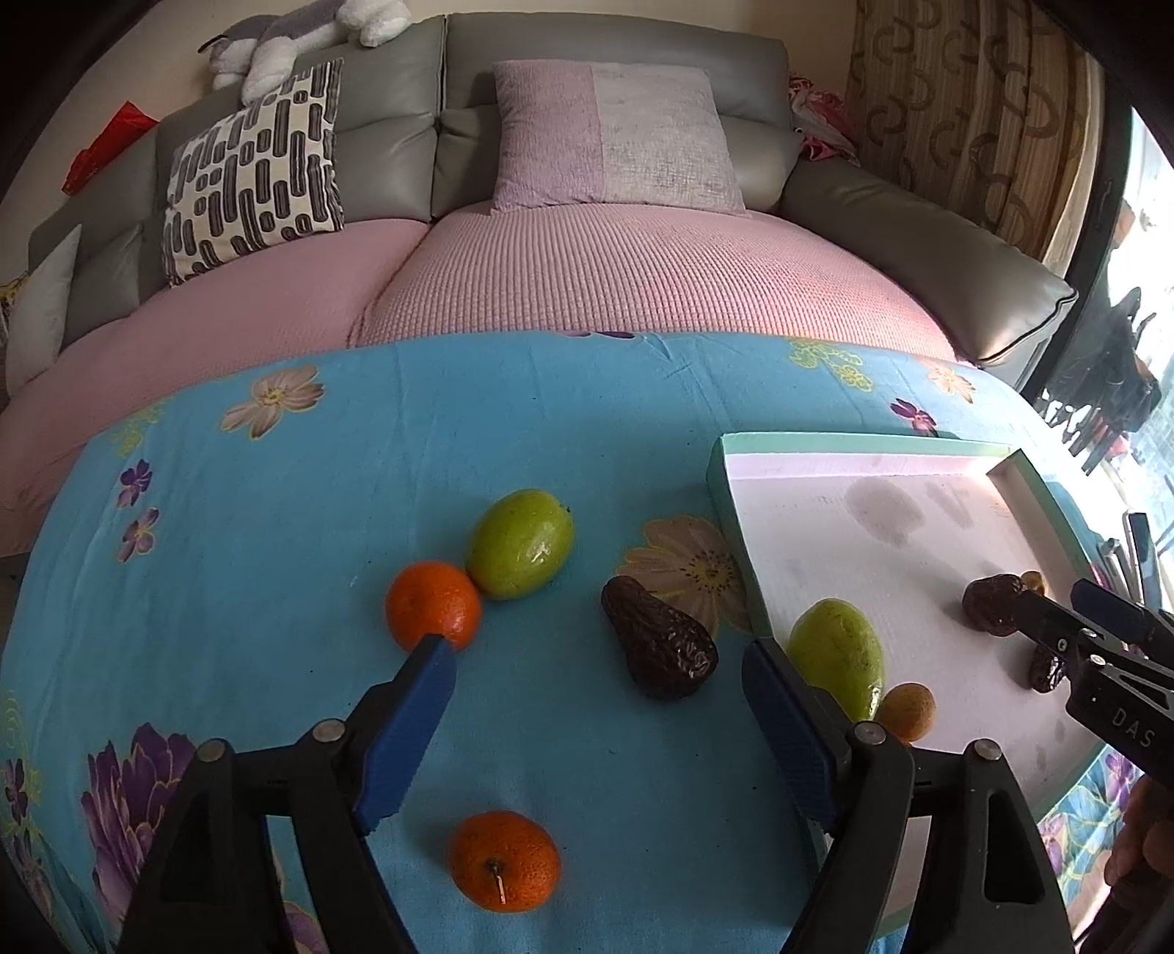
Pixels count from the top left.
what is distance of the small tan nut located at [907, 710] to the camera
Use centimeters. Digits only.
13.7

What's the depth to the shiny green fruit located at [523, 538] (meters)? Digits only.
0.174

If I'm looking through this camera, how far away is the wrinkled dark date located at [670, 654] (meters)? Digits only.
0.149

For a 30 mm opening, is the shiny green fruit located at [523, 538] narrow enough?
no

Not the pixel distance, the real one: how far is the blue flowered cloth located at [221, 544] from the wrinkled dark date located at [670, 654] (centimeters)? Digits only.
23.8

